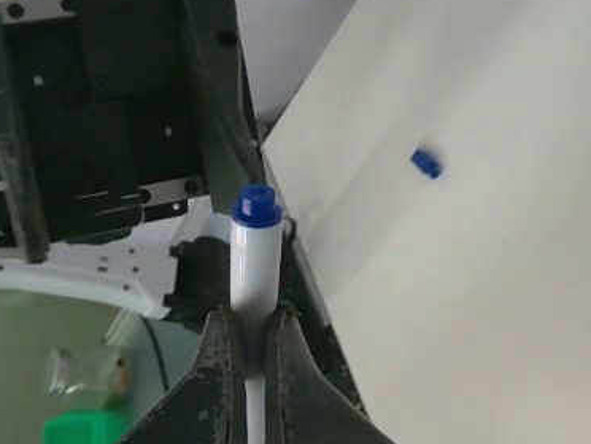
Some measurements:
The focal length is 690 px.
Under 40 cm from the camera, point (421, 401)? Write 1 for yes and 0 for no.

0

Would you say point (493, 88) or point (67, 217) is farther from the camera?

point (493, 88)

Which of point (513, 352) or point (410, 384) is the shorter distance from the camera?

point (513, 352)

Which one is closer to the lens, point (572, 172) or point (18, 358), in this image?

point (572, 172)

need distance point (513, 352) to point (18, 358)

100.0 cm

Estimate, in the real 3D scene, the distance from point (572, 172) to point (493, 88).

11.7 cm

